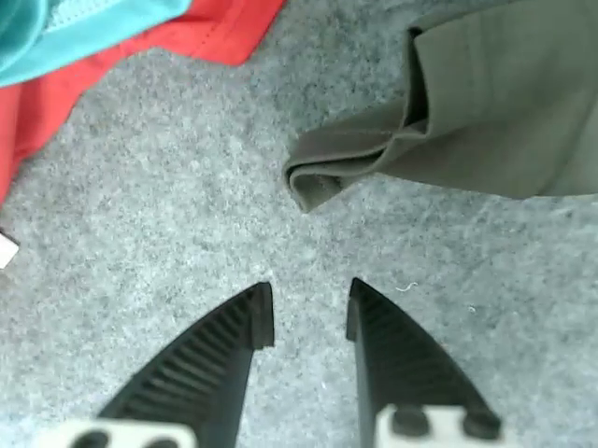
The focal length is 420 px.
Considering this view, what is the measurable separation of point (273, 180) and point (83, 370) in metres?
0.134

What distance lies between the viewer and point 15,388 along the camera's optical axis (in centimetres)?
21.1

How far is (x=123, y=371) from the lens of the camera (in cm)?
20.8

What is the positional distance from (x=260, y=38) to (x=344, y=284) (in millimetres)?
108

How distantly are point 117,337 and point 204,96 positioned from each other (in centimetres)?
12.0

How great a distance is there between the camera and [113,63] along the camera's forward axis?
159mm

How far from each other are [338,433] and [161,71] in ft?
0.629

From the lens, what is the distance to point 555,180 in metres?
0.171

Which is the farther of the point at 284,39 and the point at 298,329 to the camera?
the point at 298,329

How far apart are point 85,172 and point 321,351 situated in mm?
133

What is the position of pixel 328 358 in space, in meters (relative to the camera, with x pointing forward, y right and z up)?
(0.205, 0.015, -0.065)

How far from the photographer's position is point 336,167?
5.63 inches

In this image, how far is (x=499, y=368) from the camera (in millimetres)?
207

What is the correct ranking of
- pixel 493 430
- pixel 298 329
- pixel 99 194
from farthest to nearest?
pixel 298 329
pixel 99 194
pixel 493 430

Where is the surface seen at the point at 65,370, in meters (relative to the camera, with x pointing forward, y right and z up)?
(0.208, -0.114, -0.071)

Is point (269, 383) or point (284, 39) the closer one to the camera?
point (284, 39)

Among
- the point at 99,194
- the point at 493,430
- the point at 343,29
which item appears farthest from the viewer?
the point at 99,194

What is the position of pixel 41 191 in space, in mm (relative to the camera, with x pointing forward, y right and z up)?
(178, -108, 14)

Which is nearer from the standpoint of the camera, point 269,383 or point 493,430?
point 493,430

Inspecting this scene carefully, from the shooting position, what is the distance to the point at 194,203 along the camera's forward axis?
180 millimetres

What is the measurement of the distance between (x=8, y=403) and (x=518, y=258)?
259 mm

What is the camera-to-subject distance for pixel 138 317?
0.198 m

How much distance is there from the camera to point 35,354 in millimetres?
205
